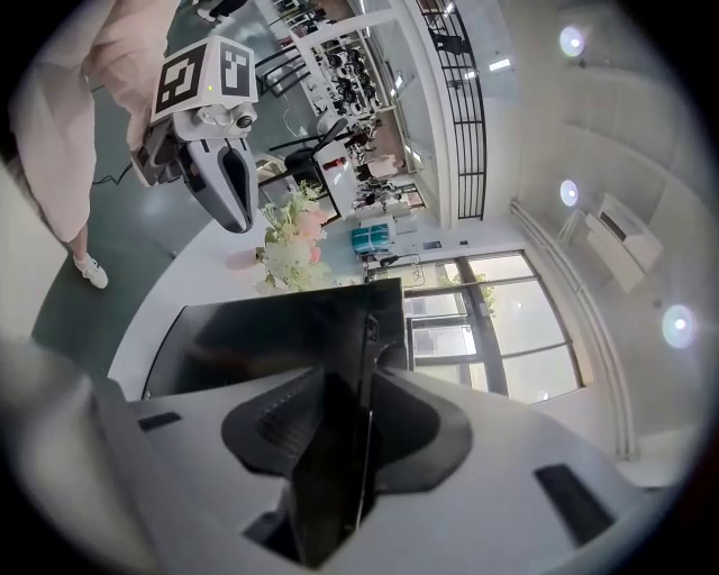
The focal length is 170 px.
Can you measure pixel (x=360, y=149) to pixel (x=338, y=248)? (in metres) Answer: 5.13 m
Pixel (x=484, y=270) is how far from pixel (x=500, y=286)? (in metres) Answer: 0.59 m
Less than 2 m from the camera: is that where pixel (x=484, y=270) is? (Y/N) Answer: N
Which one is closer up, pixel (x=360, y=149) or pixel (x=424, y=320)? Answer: pixel (x=424, y=320)
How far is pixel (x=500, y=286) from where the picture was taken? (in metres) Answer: 3.14 m
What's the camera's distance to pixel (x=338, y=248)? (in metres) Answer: 3.35 m
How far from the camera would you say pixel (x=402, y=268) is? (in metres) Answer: 4.43 m
